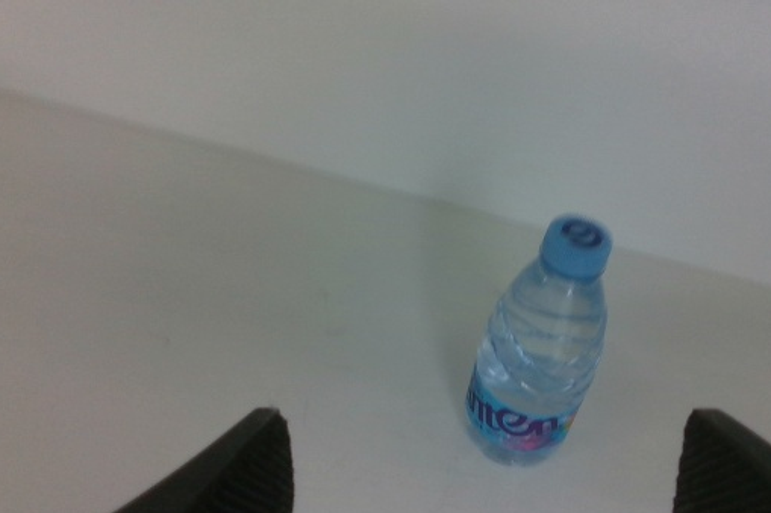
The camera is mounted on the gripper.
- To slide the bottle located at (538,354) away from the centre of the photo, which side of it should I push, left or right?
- Left
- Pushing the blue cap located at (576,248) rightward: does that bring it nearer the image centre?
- No
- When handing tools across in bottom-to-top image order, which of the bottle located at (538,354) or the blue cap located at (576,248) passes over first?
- The bottle
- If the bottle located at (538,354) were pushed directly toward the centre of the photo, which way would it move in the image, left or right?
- Left
